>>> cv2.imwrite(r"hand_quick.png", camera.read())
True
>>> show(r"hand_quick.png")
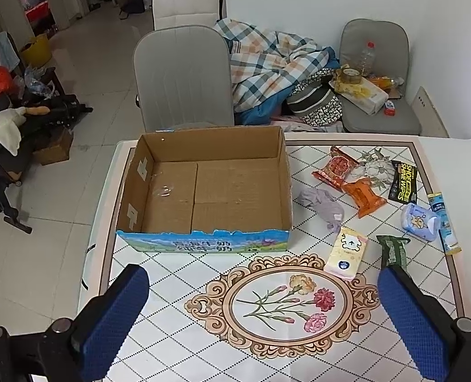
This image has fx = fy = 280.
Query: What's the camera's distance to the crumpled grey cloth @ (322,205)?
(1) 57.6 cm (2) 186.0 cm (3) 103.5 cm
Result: (1) 57.6 cm
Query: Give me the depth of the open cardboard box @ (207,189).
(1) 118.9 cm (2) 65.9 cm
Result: (2) 65.9 cm
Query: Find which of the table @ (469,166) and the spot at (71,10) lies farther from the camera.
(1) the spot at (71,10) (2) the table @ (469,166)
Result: (1) the spot at (71,10)
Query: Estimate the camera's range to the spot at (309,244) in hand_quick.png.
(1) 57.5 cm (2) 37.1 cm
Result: (1) 57.5 cm
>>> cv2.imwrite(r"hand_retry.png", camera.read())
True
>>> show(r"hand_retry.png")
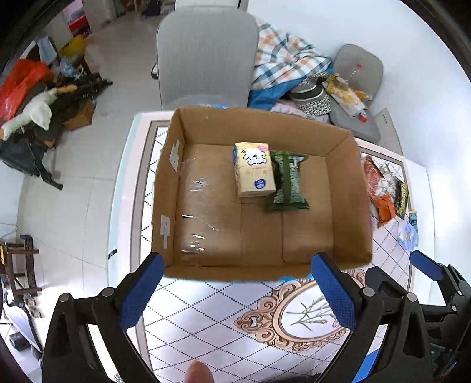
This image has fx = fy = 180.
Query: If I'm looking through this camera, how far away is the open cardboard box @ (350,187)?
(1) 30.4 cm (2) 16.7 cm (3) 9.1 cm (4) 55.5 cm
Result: (1) 30.4 cm
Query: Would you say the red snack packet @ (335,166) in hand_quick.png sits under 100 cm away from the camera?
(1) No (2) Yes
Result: (2) Yes
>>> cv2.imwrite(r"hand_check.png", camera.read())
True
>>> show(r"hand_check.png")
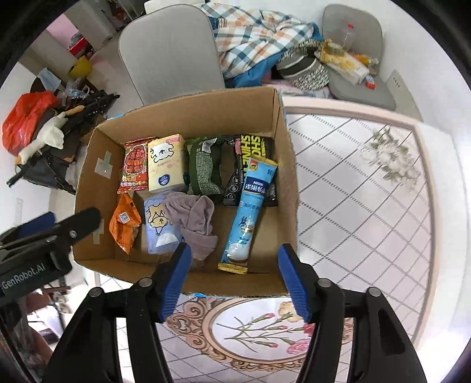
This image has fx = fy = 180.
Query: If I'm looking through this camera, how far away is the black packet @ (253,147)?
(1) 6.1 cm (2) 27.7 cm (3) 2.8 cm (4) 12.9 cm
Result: (2) 27.7 cm
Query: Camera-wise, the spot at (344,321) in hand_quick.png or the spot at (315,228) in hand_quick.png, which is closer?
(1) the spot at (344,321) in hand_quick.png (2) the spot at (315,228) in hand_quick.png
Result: (1) the spot at (344,321) in hand_quick.png
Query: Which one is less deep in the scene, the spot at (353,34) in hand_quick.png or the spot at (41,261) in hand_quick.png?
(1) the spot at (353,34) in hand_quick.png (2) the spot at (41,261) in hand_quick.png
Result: (1) the spot at (353,34) in hand_quick.png
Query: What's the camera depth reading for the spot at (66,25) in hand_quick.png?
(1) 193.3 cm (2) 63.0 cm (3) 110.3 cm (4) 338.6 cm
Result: (4) 338.6 cm
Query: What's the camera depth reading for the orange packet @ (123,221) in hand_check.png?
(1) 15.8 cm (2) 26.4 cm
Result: (2) 26.4 cm
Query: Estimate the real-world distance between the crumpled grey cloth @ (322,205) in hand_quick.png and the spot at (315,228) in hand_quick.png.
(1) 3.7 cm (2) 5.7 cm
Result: (2) 5.7 cm
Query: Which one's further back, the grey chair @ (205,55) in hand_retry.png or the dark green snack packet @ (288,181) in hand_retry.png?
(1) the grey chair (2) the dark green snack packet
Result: (1) the grey chair
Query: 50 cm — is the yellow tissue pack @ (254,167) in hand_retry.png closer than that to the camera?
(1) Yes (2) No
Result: (1) Yes
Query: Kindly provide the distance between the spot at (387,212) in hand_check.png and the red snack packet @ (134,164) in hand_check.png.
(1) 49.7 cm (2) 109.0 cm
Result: (1) 49.7 cm
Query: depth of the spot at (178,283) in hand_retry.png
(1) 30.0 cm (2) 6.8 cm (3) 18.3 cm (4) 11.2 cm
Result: (1) 30.0 cm
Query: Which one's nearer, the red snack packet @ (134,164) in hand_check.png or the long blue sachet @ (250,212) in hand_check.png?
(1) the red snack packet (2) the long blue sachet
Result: (2) the long blue sachet
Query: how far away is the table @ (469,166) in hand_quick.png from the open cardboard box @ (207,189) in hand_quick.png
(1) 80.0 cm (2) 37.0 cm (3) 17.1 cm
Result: (1) 80.0 cm
